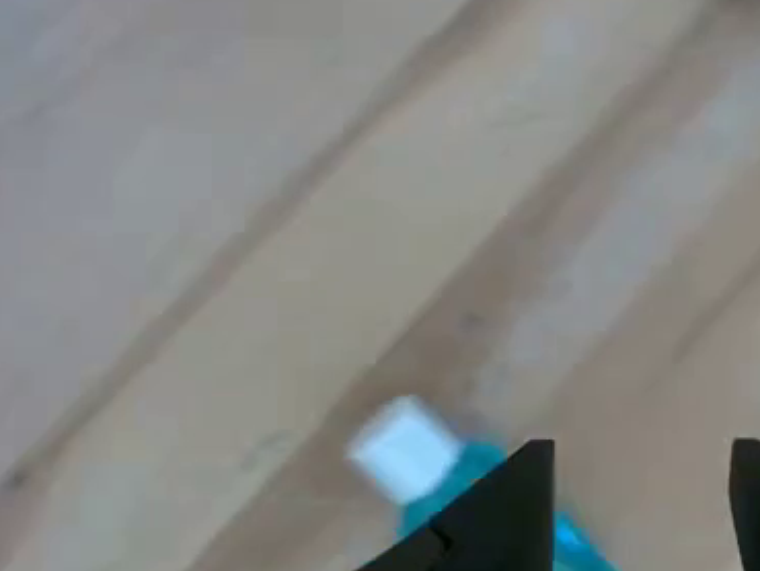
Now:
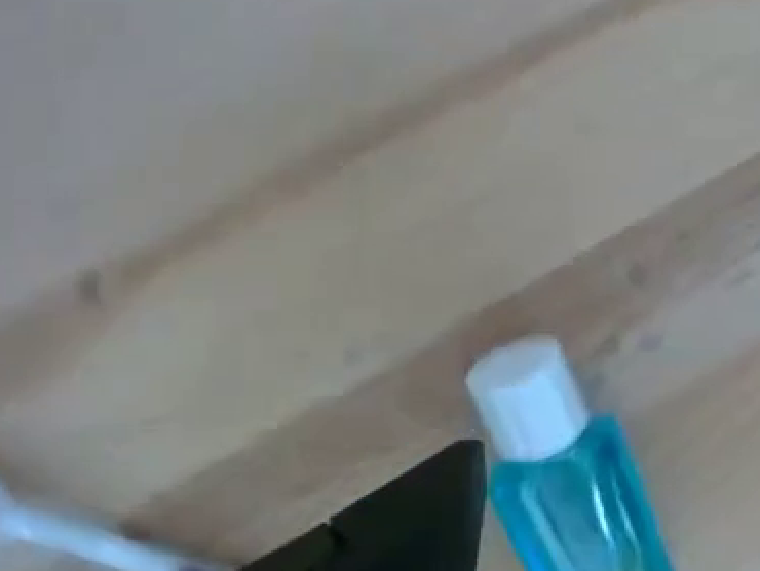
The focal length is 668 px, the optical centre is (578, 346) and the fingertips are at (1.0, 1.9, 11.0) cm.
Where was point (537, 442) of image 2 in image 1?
[424, 482]
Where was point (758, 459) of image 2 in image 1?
[642, 434]
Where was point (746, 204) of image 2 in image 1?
[539, 231]
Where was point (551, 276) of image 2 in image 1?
[397, 345]
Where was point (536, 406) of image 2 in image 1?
[416, 452]
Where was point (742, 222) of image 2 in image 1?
[542, 247]
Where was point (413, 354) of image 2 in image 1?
[306, 441]
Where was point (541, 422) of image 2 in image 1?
[422, 464]
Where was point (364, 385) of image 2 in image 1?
[274, 479]
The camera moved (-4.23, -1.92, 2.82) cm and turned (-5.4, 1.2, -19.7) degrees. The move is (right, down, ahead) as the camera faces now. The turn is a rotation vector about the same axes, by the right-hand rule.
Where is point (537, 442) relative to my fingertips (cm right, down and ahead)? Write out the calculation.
Match in image 1: (424, 482)
Lens distortion: small
Corrected for the turn = (424, 482) rotated by (5.4, -1.2, 19.7) degrees = (385, 358)
Shift in x = 385 - 537 = -152 px
Pixels from centre = 385 - 578 = -193 px
Depth = (focal length * move right - pixels from centre * move ahead) / shift = (668 * (-4.23) - (-193) * 2.82) / (-152) = (-2825.64 - (-544.26)) / (-152) = -2281.38 / (-152) = 15.0 cm
Right of the camera = (x - centre x) * depth / focal length = (537 - 578) * 15.0 / 668 = -0.9 cm
Down from the camera = (y - centre y) * depth / focal length = (442 - 346) * 15.0 / 668 = 2.2 cm
From the fingertips = (right, down, depth) - fingertips = (-0.9, 2.2, 15.0) - (1.0, 1.9, 11.0) = (-1.9, 0.3, 4.0) cm
Would the fingertips close on that exact spot? no
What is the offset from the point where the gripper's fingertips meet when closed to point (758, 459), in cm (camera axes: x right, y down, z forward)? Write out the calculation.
Match in image 1: (642, 434)
Lens distortion: small
Corrected for the turn = (642, 434) rotated by (5.4, -1.2, 19.7) degrees = (605, 386)
Shift in x = 605 - 758 = -153 px
Pixels from centre = 605 - 578 = 27 px
Depth = (focal length * move right - pixels from centre * move ahead) / shift = (668 * (-4.23) - 27 * 2.82) / (-153) = (-2825.64 - 76.14) / (-153) = -2901.78 / (-153) = 19.0 cm
Right of the camera = (x - centre x) * depth / focal length = (758 - 578) * 19.0 / 668 = 5.1 cm
Down from the camera = (y - centre y) * depth / focal length = (459 - 346) * 19.0 / 668 = 3.2 cm
From the fingertips = (right, down, depth) - fingertips = (5.1, 3.2, 19.0) - (1.0, 1.9, 11.0) = (4.1, 1.3, 8.0) cm
Would the fingertips close on that exact spot? no
